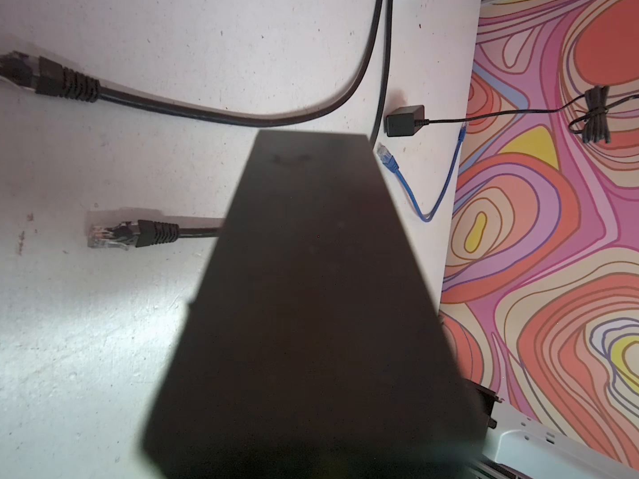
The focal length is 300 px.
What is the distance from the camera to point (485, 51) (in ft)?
2.323

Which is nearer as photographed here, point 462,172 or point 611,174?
point 611,174

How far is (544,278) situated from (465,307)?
0.568 ft

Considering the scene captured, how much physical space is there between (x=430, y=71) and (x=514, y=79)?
33.9cm

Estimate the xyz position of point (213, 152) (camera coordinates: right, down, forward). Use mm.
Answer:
(-72, -55, 196)

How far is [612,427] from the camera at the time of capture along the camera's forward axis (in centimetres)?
61.5

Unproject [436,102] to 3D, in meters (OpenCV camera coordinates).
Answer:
(0.201, -0.223, 0.516)

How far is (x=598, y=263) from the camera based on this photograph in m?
0.608

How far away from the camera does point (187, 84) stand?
0.574ft

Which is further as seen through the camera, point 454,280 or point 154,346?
point 454,280

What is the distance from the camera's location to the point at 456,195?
75.7cm

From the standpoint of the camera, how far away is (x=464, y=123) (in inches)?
26.21

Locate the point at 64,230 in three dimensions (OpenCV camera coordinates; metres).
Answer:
(-0.125, -0.004, 0.141)

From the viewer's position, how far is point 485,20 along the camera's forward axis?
70.3 cm

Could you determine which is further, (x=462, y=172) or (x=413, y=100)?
(x=462, y=172)

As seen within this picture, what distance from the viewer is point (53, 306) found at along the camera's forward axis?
143mm

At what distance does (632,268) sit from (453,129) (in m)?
0.403

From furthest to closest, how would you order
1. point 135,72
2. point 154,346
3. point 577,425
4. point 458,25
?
point 577,425 → point 458,25 → point 154,346 → point 135,72

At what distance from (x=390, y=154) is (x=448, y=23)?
0.986ft

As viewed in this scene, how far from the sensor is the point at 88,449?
0.553 feet

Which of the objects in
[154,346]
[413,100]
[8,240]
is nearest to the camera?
[8,240]

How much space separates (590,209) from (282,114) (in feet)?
2.224

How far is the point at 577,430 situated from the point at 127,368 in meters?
0.842
